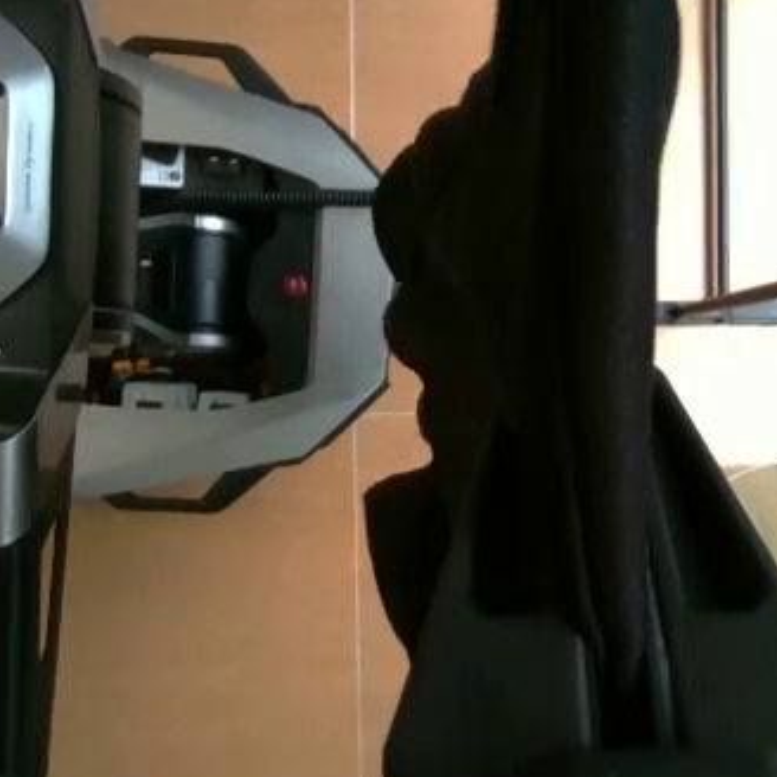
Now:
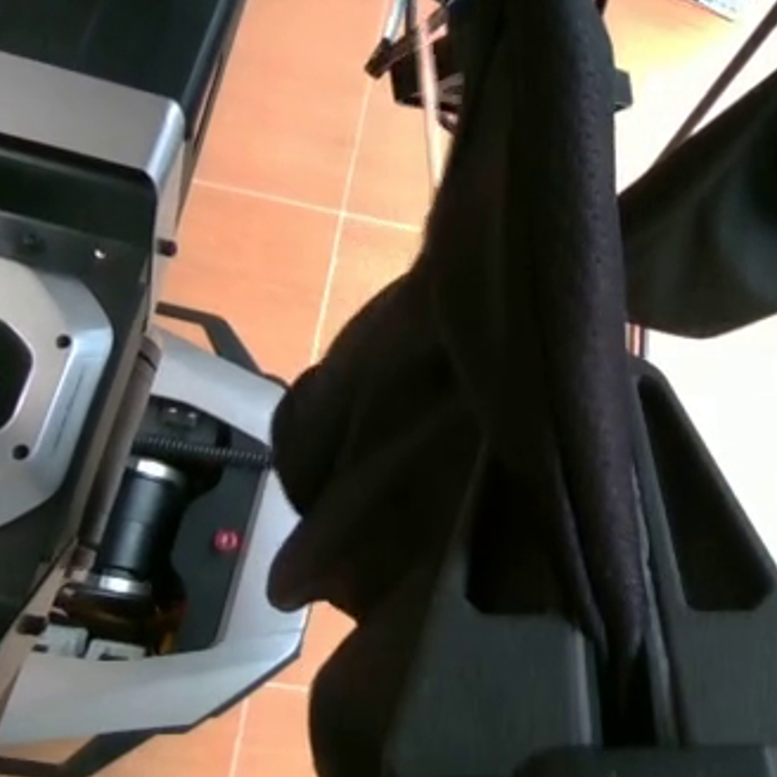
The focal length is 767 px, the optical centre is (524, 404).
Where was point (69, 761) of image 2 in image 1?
[207, 496]
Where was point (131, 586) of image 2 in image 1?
[219, 340]
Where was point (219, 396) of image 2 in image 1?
[255, 137]
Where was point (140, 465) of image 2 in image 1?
[197, 221]
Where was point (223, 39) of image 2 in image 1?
out of view
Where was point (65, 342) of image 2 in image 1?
out of view
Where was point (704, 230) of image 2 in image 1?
out of view
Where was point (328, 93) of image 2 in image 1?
out of view
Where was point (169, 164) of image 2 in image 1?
out of view
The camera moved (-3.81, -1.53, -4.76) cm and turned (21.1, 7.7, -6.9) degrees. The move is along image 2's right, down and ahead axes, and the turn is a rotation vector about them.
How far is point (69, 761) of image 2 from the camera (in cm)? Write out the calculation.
Same point in image 1: (207, 496)
Lens distortion: too large to triangulate
Depth by eye ~ 86.7 cm
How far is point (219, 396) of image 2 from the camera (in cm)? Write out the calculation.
Same point in image 1: (255, 137)
Lens distortion: small
With the camera's turn undone = (255, 137) rotated by (-21.1, -7.7, 6.9) degrees = (172, 387)
Shift in x = 172 - 219 = -47 px
Pixels from centre = 172 - 524 = -352 px
Depth = (focal length * move right - pixels from centre * move ahead) / shift = (767 * (-3.81) - (-352) * (-4.76)) / (-47) = (-2922.27 - 1675.52) / (-47) = -4597.79 / (-47) = 97.8 cm
